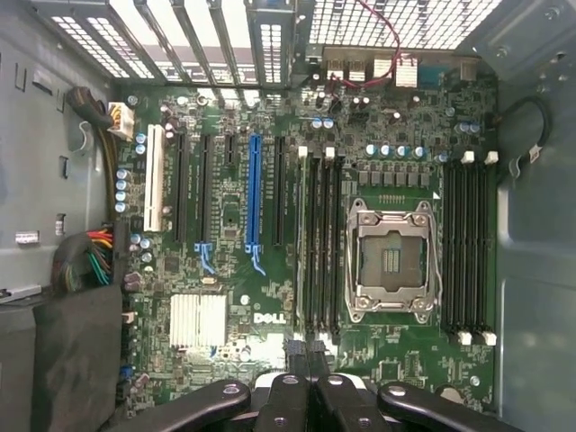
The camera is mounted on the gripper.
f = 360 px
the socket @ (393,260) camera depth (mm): 301
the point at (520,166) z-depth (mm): 283
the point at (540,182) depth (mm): 263
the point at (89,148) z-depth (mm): 260
